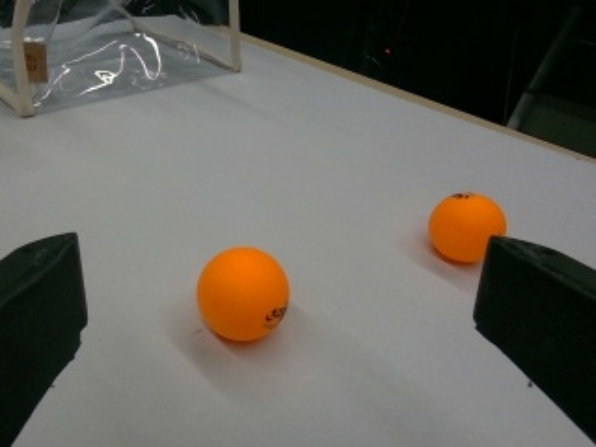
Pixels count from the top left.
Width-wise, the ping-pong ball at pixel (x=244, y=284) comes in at 3.8 centimeters.
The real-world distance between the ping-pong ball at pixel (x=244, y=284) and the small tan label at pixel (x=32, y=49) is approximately 29.1 centimeters.
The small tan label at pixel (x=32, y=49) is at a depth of 32.7 centimeters.
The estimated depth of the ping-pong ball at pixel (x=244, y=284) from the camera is 16.1 centimeters.
